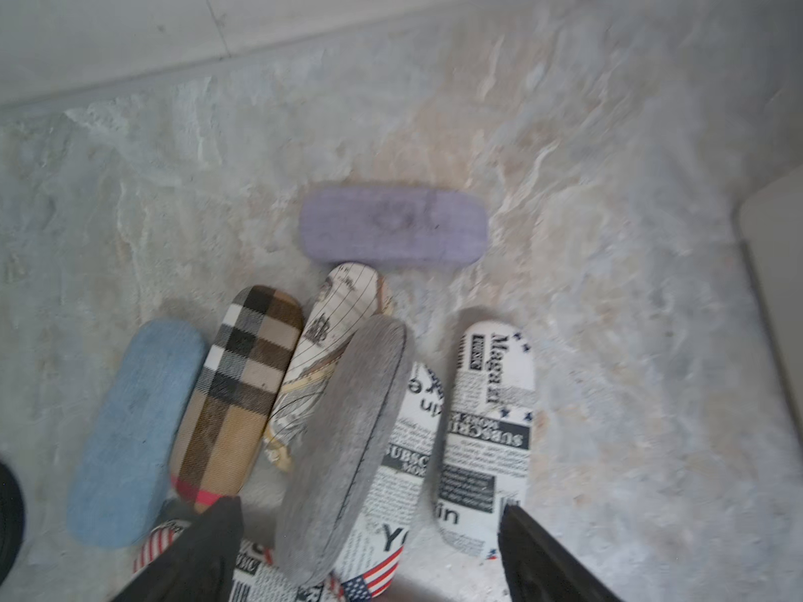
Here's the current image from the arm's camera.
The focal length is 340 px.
I need to point straight at the lilac case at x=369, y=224. How much left/right, how much up/down in millimeters? Roughly is fine. -> 4 to the left / 25 up
What's the forward offset of the lilac case from the fingertips along the tool axis in millimeters? Roughly is fine. Leave out the unit. -> 218
